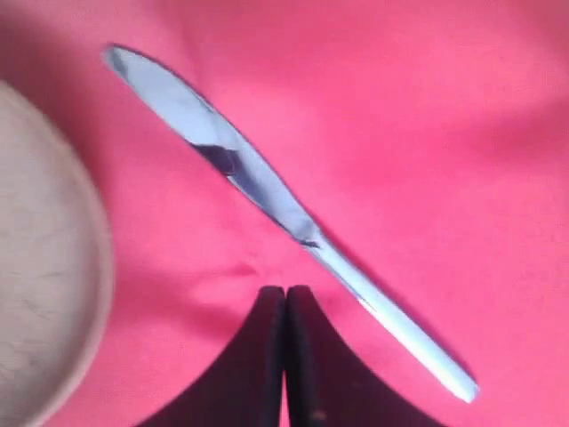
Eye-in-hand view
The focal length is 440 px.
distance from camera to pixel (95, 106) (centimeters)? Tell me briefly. The camera sees pixel (95, 106) at a depth of 16.0 cm.
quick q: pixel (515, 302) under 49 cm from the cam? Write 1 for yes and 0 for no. 1
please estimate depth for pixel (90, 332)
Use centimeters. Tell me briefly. The depth of pixel (90, 332) is 16.2 cm.
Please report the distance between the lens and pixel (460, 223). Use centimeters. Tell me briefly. From the lens, pixel (460, 223) is about 19.0 cm away.
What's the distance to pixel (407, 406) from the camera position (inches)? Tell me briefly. The range from the camera to pixel (407, 406) is 2.6 in.
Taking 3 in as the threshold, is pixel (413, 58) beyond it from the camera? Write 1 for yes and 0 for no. 1
